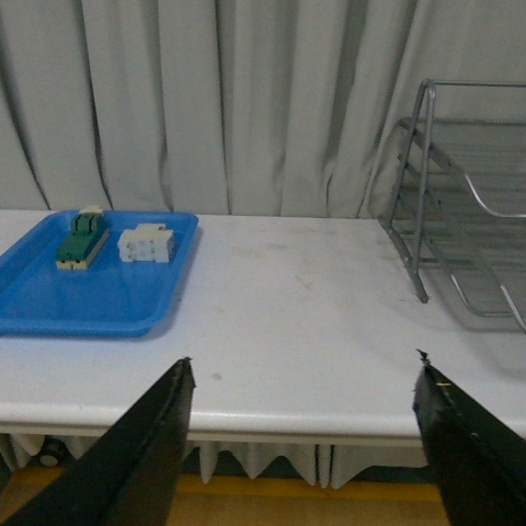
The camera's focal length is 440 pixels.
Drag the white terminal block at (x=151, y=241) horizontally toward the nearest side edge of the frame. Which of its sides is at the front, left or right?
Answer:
Left.
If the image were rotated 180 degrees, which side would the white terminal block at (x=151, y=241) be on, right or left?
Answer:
Right.
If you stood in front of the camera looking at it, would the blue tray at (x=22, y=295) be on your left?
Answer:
No.
